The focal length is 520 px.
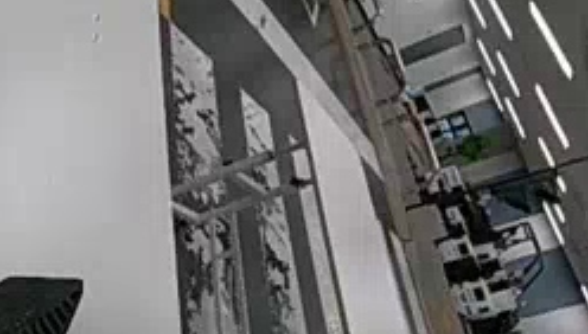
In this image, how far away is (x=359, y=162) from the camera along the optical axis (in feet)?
6.312

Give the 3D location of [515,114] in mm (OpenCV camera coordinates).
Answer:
(3912, -939, 9231)

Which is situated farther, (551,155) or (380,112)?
(551,155)

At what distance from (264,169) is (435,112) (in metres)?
7.199

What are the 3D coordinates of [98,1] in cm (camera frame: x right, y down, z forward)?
(-26.4, -22.4, 66.7)

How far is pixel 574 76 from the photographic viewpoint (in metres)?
6.421

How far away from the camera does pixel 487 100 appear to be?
31.132 ft

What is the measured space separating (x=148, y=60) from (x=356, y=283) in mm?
855

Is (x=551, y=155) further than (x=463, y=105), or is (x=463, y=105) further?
(x=463, y=105)

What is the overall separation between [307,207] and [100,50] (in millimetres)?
3054

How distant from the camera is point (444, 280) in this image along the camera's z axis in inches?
276.06

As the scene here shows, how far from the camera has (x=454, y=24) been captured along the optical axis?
9169 mm

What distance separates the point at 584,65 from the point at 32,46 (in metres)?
6.454

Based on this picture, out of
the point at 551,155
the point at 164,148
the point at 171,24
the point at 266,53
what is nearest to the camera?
the point at 164,148

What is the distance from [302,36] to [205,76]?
2.758 m

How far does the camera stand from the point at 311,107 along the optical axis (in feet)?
5.150

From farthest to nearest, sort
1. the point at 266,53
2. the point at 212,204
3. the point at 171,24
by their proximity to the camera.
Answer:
the point at 266,53 → the point at 171,24 → the point at 212,204

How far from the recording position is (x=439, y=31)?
9.242 m

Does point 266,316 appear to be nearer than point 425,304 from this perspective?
Yes

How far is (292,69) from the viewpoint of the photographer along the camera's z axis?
14.608 ft

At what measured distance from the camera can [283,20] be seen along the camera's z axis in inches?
188.40

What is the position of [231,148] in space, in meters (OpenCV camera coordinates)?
(-0.341, -0.106, 2.767)

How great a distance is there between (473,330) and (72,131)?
955.9 centimetres
